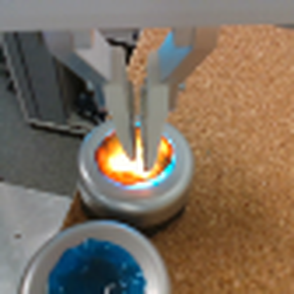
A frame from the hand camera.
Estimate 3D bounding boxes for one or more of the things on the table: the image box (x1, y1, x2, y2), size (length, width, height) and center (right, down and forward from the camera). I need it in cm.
- silver metal cup: [77, 122, 192, 228], [6.5, 5.6, 4.0], [-0.7, 2.1, 21.9] cm

